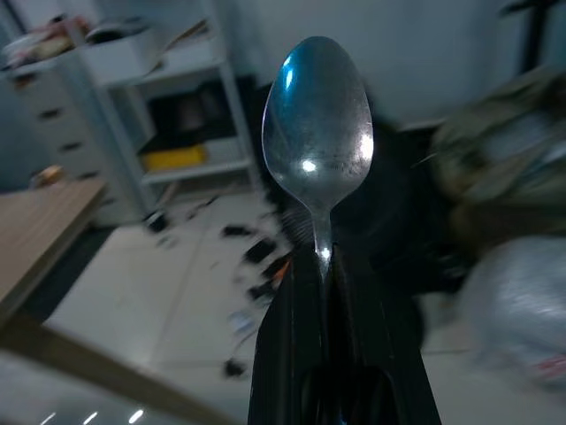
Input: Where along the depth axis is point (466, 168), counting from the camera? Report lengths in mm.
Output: Approximately 834mm.
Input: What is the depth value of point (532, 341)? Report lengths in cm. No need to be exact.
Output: Approximately 66cm.
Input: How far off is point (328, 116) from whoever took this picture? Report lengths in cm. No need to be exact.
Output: Approximately 12cm.
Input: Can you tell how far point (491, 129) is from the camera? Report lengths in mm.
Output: 868mm.
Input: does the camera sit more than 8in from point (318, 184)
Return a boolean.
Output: False
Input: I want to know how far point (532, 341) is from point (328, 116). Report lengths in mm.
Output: About 753mm apart.
